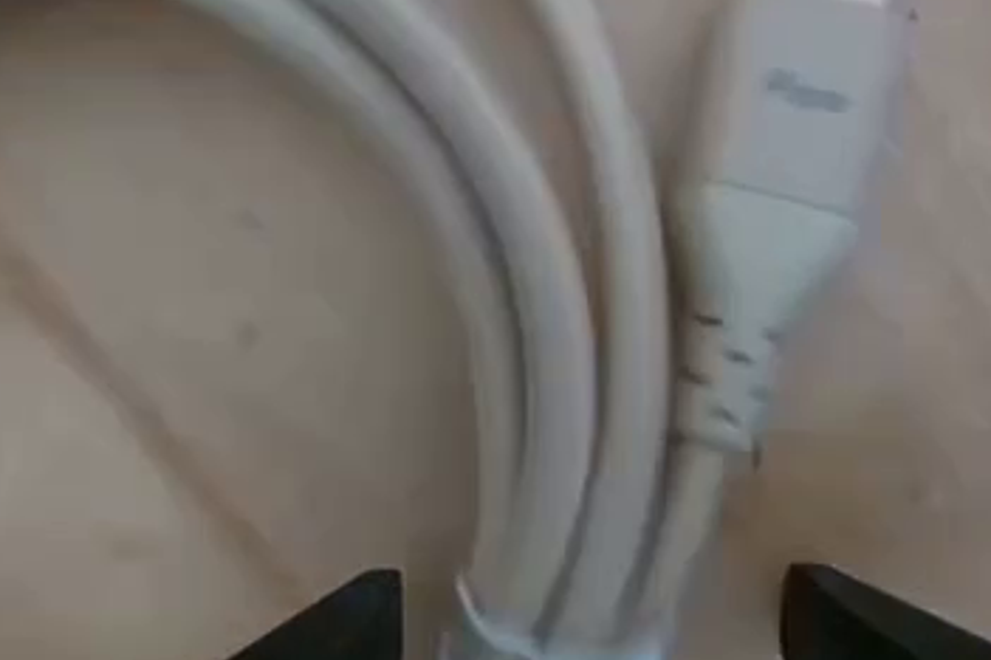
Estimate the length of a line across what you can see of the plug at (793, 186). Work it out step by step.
Actual size: about 1.9 cm
Opposite edges: (687, 160), (859, 203)
Apparent size = sqrt((859 - 687)^2 + (203 - 160)^2) = 177 px
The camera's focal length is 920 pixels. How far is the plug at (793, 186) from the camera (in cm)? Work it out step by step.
Depth = focal length * actual size / apparent size = 920 * 1.9 / 177 = 9.9 cm
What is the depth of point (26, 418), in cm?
11.8
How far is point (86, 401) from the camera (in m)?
0.116
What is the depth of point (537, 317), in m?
0.099
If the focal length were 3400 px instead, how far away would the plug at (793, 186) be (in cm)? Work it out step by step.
Depth = focal length * actual size / apparent size = 3400 * 1.9 / 177 = 36.5 cm
